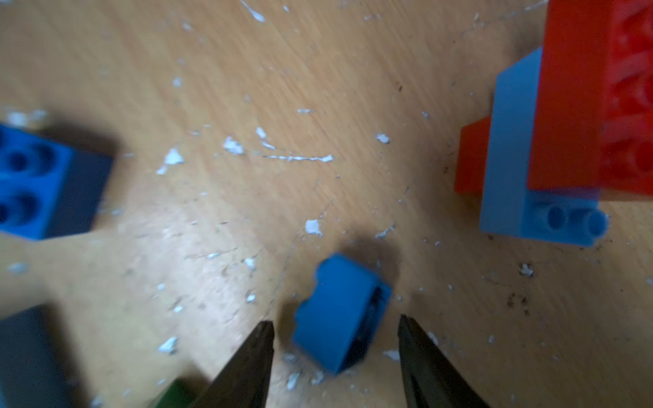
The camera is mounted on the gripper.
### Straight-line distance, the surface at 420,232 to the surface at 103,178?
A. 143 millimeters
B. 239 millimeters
A

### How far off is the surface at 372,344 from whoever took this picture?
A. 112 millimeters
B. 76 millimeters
A

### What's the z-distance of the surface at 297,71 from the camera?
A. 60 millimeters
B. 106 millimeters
B

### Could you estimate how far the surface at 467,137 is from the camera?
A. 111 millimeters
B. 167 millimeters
A

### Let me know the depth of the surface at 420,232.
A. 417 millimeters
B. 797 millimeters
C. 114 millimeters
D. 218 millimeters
C

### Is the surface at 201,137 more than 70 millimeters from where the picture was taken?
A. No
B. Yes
B

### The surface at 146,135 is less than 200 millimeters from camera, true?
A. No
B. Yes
B

